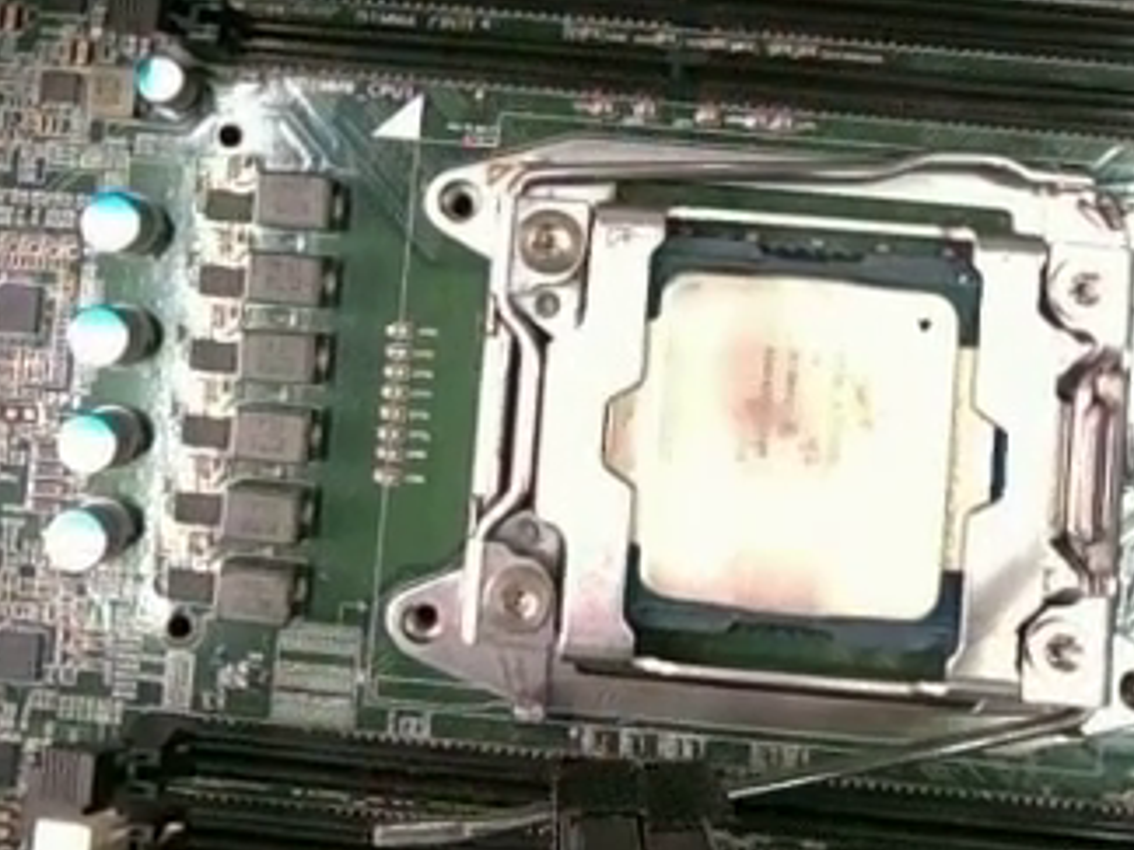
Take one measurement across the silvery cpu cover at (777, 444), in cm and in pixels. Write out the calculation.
Real size ≈ 8.3 cm
Edges: (477, 423), (1123, 470)
Size in the image = √((1123 − 477)² + (470 − 423)²) = 648 px
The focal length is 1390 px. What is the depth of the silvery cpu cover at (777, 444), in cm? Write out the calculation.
Depth = focal length × real size / size in the image = 1390 × 8.3 / 648 = 17.8 cm
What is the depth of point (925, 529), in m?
0.174
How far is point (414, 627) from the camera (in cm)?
18.4
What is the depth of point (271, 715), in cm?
18.3
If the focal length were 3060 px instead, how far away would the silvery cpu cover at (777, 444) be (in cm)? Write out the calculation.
Depth = focal length × real size / size in the image = 3060 × 8.3 / 648 = 39.2 cm
